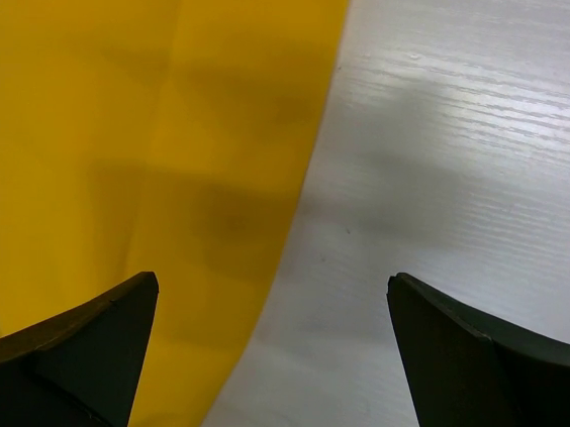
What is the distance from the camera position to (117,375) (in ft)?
0.359

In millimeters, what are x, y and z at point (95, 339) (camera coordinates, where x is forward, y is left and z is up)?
(96, 47, -31)

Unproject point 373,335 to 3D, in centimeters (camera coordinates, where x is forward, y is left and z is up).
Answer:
(20.1, -4.5, -6.2)

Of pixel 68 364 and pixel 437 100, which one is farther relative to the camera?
pixel 437 100

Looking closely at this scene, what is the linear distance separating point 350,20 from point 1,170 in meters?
0.175

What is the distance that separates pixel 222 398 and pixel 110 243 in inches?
4.59

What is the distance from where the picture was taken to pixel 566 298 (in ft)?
0.566

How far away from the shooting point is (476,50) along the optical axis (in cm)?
16.1

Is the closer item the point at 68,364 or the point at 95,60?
the point at 68,364

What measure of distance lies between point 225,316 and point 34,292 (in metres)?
0.100

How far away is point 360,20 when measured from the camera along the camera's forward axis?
0.172 m

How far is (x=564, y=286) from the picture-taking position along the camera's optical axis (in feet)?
0.563

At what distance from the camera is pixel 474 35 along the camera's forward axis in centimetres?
16.0

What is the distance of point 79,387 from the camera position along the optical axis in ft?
0.289

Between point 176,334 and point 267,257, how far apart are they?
6.3 cm

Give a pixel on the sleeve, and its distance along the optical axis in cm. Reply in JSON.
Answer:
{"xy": [151, 176], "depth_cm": 18.9}

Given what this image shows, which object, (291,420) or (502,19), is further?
(291,420)

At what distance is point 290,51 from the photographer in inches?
7.00
